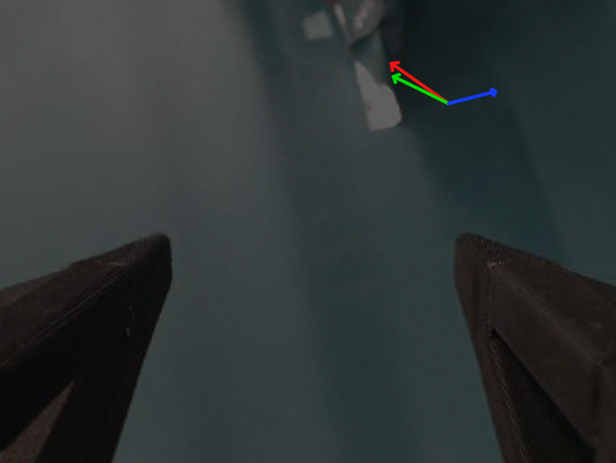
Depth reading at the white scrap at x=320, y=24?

42.2 cm

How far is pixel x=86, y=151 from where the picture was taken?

43.1 cm

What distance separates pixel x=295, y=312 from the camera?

39.1 cm

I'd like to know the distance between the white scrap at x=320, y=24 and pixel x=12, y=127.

16.5 cm

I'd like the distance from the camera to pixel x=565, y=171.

38.1 cm

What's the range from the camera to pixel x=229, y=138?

41.7 cm

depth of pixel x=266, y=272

39.8 cm

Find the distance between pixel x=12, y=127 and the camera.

44.3 cm

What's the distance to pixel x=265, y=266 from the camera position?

39.9 cm

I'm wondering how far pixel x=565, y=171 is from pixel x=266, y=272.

14.1 cm

